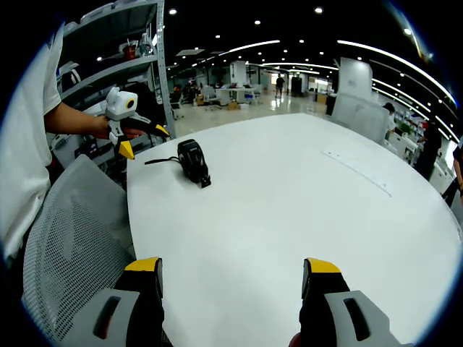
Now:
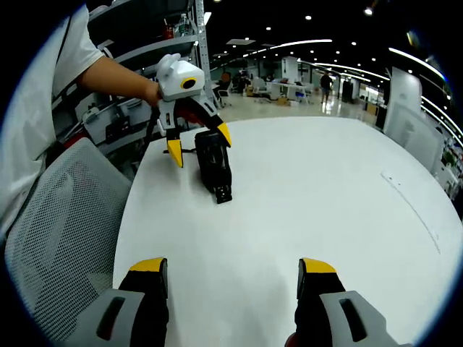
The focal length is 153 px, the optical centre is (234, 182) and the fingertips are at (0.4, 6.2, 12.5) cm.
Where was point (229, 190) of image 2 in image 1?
[208, 177]
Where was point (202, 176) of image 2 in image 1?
[188, 172]
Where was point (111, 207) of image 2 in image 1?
[114, 213]
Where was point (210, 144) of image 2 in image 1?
[191, 149]
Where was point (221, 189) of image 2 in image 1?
[203, 178]
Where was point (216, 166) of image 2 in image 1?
[198, 163]
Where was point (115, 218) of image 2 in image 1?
[119, 223]
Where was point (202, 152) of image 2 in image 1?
[188, 154]
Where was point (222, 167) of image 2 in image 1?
[201, 164]
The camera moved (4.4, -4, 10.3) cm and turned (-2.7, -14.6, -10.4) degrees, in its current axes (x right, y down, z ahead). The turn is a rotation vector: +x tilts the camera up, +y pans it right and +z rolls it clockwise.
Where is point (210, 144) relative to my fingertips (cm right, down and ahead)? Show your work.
Match in image 1: (191, 149)
Lens distortion: small
With the camera's turn undone = (191, 149) rotated by (2.7, 14.6, 10.4) degrees = (238, 139)
Shift in x = 238 - 210 = 28 px
Pixels from centre = 238 - 234 = 4 px
Depth = (focal length × move right - pixels from centre × move ahead) / shift = (153 × 4.4 - 4 × 10.3) / 28 = (673.2 - 41.2) / 28 = 632 / 28 = 22.6 cm
Right of the camera ≈ -3.7 cm
Down from the camera ≈ -5.7 cm
From the fingertips = (right, down, depth) - fingertips = (-3.7, -5.7, 22.6) - (0.4, 6.2, 12.5) = (-4.1, -11.9, 10.1) cm
If I closed now, would that point be between the fingertips? no
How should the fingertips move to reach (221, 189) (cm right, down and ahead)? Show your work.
Match in image 1: (203, 178)
Lens distortion: small
With the camera's turn undone = (203, 178) rotated by (2.7, 14.6, 10.4) degrees = (244, 169)
Shift in x = 244 - 221 = 23 px
Pixels from centre = 244 - 234 = 10 px
Depth = (focal length × move right - pixels from centre × move ahead) / shift = (153 × 4.4 - 10 × 10.3) / 23 = (673.2 - 103) / 23 = 570.2 / 23 = 24.8 cm
Right of the camera = (x - centre x) × depth / focal length = (221 - 234) × 24.8 / 153 = -2.1 cm
Down from the camera = (y - centre y) × depth / focal length = (189 - 182) × 24.8 / 153 = 1.1 cm
From the fingertips = (right, down, depth) - fingertips = (-2.1, 1.1, 24.8) - (0.4, 6.2, 12.5) = (-2.5, -5.1, 12.3) cm
If I closed now, would that point be between the fingertips? no
